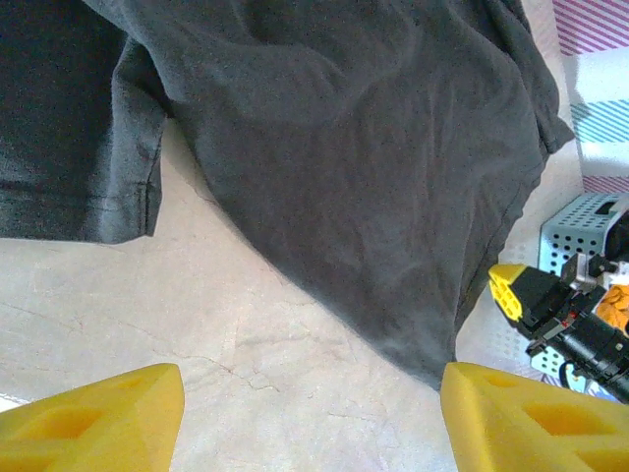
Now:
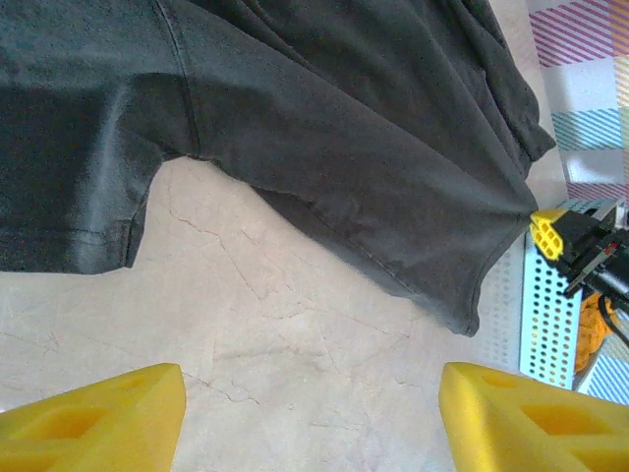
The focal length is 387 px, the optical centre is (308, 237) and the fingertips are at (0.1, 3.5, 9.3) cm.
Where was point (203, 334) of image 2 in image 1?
[226, 319]
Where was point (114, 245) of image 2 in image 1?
[131, 210]
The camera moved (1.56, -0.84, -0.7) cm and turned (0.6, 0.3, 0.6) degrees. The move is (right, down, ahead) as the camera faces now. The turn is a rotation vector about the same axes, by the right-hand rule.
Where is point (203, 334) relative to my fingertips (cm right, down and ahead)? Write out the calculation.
In image 1: (226, 319)
Lens distortion: small
Without the rotation = (226, 319) rotated by (-0.6, -0.3, -0.6) degrees = (225, 324)
Parallax in x = 225 - 203 = 22 px
Pixels from centre = 225 - 308 = -83 px
Depth = (focal length · move right - pixels from centre · move ahead) / parallax = (387 · 1.56 - (-83) · (-0.7)) / 22 = (603.72 - 58.1) / 22 = 545.62 / 22 = 24.8 cm
Right of the camera = (x - centre x) · depth / focal length = (203 - 308) · 24.8 / 387 = -6.7 cm
Down from the camera = (y - centre y) · depth / focal length = (334 - 237) · 24.8 / 387 = 6.2 cm
Offset = (right, down, depth) - fingertips = (-6.7, 6.2, 24.8) - (0.1, 3.5, 9.3) = (-6.8, 2.7, 15.5) cm
Would the fingertips close on that exact spot? no
